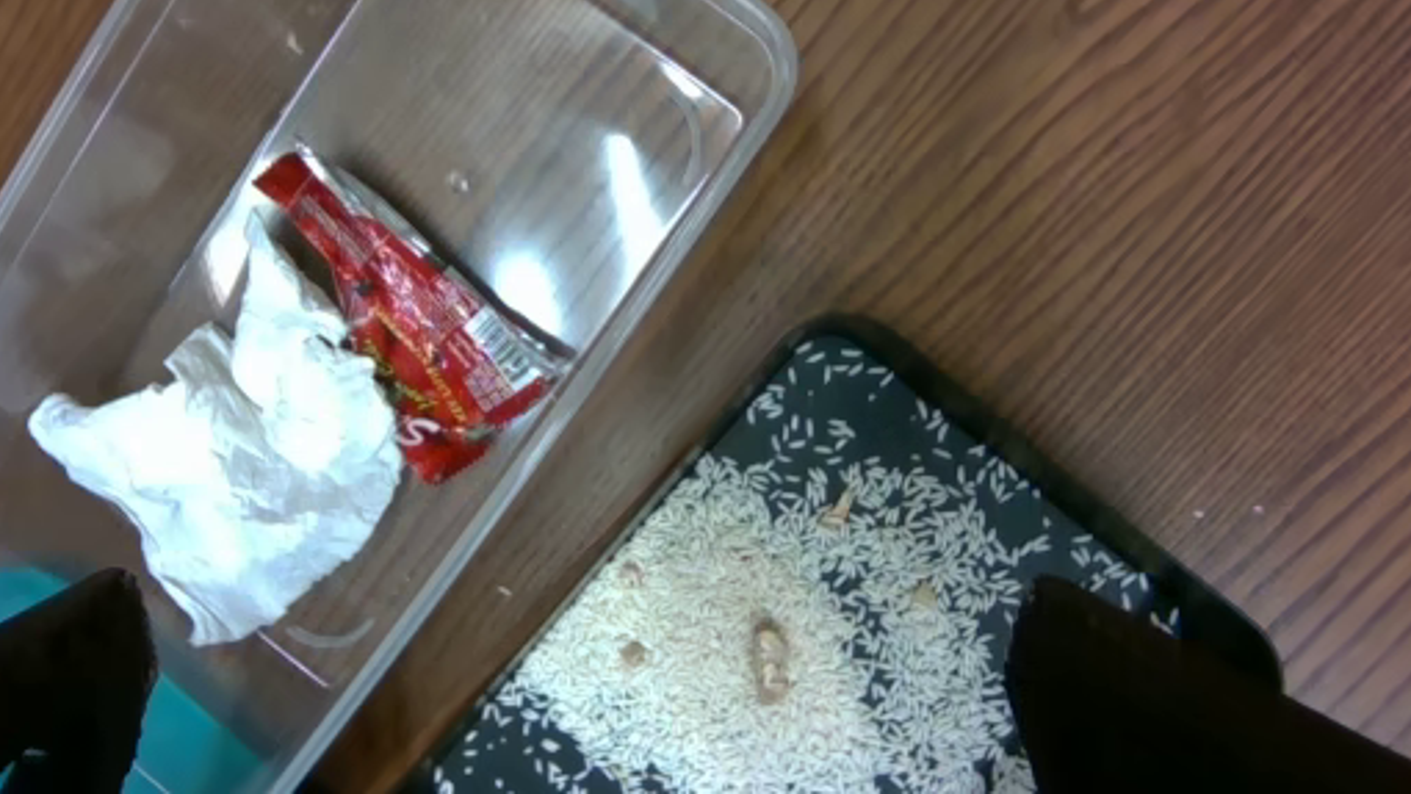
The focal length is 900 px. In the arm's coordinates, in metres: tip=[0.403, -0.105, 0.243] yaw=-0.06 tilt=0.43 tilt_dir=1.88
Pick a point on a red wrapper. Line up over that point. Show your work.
Red wrapper: at (463, 366)
Spot straight below the gripper: (686, 366)
Gap right in the image ~ -0.082 m
Gap up in the image ~ 0.001 m
Image right, in the arm's axes = (cos(yaw), sin(yaw)) = (cos(-0.06), sin(-0.06)) = (0.998, -0.060)
Image up, in the arm's axes = (-sin(yaw), cos(yaw)) = (0.060, 0.998)
Move = gap right * image right + gap up * image up = -0.082 * (0.998, -0.060) + 0.001 * (0.060, 0.998) = (-0.082, 0.006) m
Goal = tip + move = (0.403, -0.105) + (-0.082, 0.006) = (0.321, -0.099) m
Length of the move = sqrt((-0.082)**2 + 0.006**2) = 0.082 m
Already lined up (within 0.02 m)? 0.082 >= 0.02, so no
